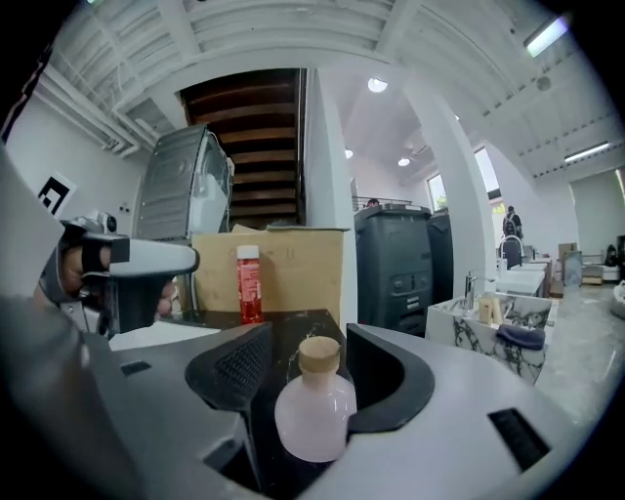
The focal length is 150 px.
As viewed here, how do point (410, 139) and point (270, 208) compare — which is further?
point (410, 139)

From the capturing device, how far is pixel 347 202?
2.343 feet

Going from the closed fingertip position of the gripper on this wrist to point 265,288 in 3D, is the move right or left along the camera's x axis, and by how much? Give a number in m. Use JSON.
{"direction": "left", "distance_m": 0.137}

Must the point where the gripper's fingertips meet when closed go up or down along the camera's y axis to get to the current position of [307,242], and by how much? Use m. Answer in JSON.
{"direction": "up", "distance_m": 0.076}

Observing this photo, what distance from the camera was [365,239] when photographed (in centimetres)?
91.9

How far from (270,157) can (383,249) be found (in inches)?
65.27

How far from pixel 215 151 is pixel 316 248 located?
111.5cm

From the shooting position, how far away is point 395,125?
2927 millimetres

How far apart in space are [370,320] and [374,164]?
5809 millimetres

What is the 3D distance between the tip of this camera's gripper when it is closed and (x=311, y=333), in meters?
0.25

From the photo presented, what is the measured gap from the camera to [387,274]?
2.668 feet

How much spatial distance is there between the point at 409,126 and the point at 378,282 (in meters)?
4.69

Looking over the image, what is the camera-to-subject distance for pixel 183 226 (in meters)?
0.67

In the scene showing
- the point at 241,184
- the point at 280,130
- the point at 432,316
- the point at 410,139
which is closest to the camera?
the point at 432,316

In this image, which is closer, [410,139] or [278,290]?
[278,290]

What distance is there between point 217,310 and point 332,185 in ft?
2.46

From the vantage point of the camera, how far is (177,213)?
66.8 cm

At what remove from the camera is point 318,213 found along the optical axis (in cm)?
118.8

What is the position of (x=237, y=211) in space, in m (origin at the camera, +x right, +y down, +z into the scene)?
(-1.188, -0.628, 2.196)

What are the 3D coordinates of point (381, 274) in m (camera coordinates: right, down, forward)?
(0.415, 0.146, 0.823)

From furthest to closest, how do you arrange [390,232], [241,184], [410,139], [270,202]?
[410,139], [270,202], [241,184], [390,232]

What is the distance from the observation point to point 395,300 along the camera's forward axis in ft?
2.57

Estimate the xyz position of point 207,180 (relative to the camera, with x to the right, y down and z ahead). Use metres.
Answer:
(-0.695, -0.470, 0.813)

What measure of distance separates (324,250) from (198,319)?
1.452ft

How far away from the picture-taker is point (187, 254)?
112 mm

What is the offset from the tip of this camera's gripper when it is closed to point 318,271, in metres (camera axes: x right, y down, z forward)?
(0.030, 0.015, 0.350)

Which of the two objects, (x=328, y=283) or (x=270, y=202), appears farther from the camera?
(x=270, y=202)
